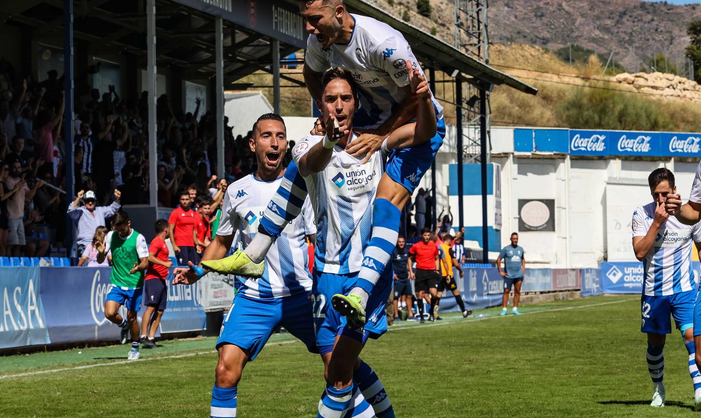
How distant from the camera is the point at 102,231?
19940 mm

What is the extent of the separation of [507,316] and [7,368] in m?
17.5

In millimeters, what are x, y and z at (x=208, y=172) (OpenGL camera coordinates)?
(-3804, 982, -30339)

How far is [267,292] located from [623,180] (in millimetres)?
59083

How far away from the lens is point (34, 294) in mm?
17087

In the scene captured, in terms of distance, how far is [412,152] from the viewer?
6.29 meters

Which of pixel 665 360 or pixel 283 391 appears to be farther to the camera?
pixel 665 360

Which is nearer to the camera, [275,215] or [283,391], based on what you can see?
[275,215]

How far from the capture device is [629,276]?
1915 inches

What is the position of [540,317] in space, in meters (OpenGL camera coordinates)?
(4.84, -2.77, -28.88)

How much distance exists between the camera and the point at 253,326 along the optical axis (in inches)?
280

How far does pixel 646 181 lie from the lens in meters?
65.2

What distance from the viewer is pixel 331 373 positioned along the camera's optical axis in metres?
6.27

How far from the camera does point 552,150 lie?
62458 mm

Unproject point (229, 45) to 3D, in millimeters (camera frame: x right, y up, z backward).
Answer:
(-3583, 4861, -33667)

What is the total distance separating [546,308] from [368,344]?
16613 mm

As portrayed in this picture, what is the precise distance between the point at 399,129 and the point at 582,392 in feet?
21.6

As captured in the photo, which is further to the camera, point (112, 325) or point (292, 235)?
point (112, 325)

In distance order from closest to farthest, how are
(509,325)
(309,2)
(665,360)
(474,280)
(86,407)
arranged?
(309,2), (86,407), (665,360), (509,325), (474,280)

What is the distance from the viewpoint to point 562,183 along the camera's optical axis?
62.8 metres

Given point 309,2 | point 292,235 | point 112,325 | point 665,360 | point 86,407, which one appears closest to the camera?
point 309,2

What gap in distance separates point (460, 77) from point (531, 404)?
101ft

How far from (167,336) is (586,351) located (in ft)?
25.7
